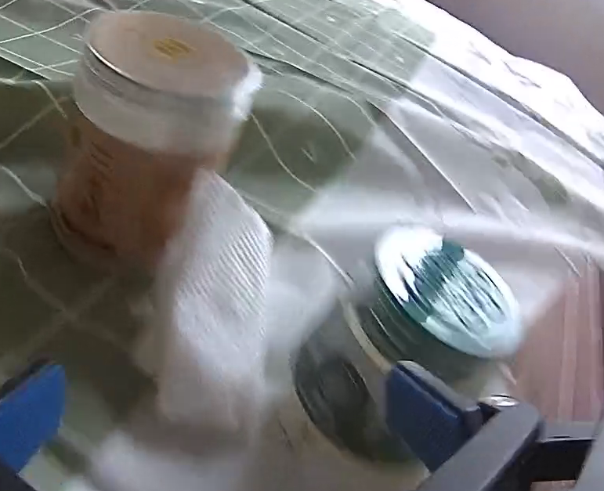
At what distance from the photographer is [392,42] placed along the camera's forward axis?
0.727 metres

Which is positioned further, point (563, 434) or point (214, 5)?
point (214, 5)

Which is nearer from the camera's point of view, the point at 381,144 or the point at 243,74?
the point at 243,74

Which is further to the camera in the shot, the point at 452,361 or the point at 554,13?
the point at 554,13

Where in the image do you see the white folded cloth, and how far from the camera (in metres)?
(216, 312), 0.226 metres

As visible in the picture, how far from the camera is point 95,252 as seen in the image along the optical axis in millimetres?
244

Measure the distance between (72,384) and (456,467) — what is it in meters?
0.165

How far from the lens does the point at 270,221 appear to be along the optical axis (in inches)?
12.79

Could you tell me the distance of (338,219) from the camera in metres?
0.354

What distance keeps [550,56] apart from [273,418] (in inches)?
77.29

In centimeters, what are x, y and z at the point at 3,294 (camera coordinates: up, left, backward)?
(-2.1, 11.9, -21.2)

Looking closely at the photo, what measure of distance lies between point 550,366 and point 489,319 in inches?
3.79

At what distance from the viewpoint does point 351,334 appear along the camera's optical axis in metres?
0.216

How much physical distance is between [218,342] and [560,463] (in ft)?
0.517

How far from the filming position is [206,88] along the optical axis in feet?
0.684

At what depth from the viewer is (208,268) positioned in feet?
0.738

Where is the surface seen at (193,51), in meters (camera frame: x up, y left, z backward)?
(0.079, 0.043, -0.225)

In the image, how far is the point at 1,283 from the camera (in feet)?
0.710
